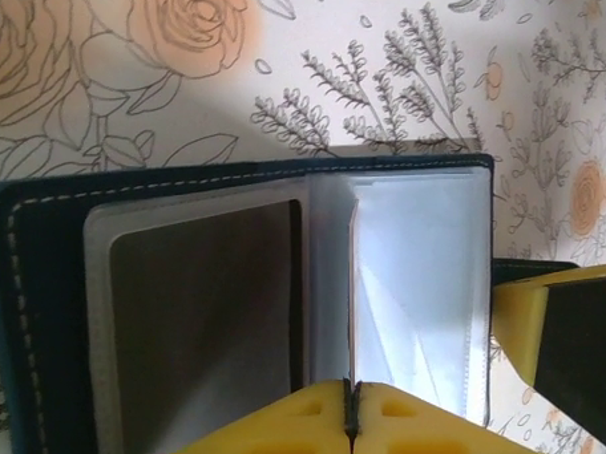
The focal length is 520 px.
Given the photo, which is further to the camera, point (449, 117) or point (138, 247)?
point (449, 117)

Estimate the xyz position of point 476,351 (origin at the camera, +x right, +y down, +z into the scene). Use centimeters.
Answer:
(5.9, 4.2, 17.2)

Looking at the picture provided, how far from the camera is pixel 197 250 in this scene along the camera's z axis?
0.10m

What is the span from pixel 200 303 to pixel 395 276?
6.5 cm

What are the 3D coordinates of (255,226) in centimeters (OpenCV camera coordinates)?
(-1.0, 0.0, 11.6)

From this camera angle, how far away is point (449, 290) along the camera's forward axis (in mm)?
163

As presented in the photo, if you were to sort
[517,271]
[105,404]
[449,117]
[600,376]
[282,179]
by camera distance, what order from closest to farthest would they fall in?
[105,404]
[282,179]
[600,376]
[449,117]
[517,271]

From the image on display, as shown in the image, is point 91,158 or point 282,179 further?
point 282,179

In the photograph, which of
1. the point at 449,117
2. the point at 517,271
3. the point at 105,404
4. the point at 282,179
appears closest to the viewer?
the point at 105,404

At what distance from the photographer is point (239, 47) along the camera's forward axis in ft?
0.40

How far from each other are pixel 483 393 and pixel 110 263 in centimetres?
13.9

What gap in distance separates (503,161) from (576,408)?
0.09 meters

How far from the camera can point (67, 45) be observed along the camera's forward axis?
0.10 meters

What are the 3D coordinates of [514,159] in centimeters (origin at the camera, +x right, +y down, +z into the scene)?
(8.6, -2.7, 20.4)

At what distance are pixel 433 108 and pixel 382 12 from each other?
37 mm

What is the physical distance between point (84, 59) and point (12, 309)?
0.05m

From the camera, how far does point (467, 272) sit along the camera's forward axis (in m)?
0.17

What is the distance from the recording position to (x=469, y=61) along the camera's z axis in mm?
176

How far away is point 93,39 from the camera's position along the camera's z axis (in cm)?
10.1

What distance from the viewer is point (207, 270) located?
10.7cm

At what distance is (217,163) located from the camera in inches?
4.77

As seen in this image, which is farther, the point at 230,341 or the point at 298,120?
the point at 298,120

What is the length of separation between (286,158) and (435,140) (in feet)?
0.20
